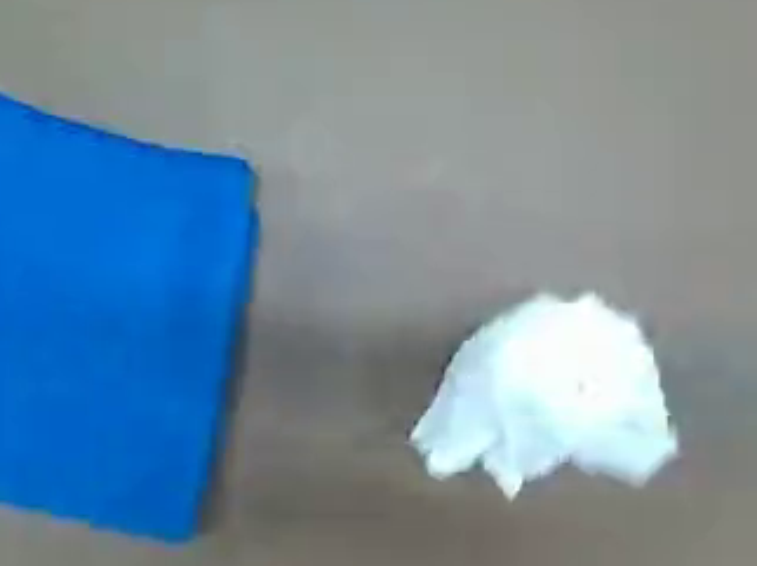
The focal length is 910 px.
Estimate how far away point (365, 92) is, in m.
0.440
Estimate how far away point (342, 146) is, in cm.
44.3
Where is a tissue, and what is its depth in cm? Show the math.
Pixel: (555, 383)
Edges: (429, 406), (658, 381)
Apparent size = √((658 - 429)² + (406 - 381)²) = 230 px
True size ≈ 11.4 cm
Distance = focal length · true size / apparent size = 910 · 11.4 / 230 = 45.1 cm
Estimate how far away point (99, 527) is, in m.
0.464
